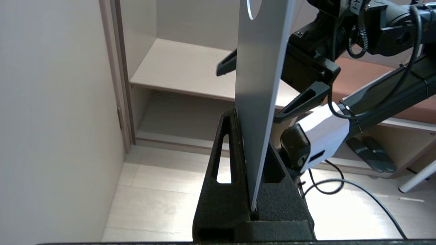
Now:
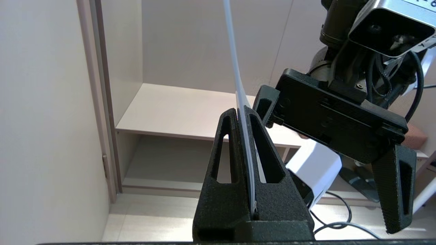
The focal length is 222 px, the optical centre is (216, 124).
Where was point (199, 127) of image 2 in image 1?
[208, 84]
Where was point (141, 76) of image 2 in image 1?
[155, 29]
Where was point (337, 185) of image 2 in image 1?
[343, 153]
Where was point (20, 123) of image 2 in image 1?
[42, 66]
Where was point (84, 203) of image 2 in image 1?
[102, 149]
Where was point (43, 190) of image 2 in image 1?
[65, 132]
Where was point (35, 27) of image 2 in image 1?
out of view
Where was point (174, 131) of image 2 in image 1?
[186, 88]
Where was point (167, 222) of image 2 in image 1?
[176, 174]
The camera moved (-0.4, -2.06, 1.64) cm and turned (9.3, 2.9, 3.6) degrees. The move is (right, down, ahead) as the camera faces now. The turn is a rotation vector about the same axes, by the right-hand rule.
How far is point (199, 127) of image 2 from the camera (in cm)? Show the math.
In image 1: (208, 84)
Lens distortion: small
Without the rotation = (208, 84) rotated by (-9.3, -2.9, -3.6) degrees = (196, 121)
Disparity in y = 121 − 127 = -6 px, too small to triangulate
Depth by eye ≈ 100.1 cm
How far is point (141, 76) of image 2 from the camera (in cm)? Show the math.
In image 1: (155, 29)
Lens distortion: small
Without the rotation = (155, 29) rotated by (-9.3, -2.9, -3.6) degrees = (142, 72)
Disparity in y = 72 − 76 = -4 px, too small to triangulate
Depth by eye ≈ 122.2 cm
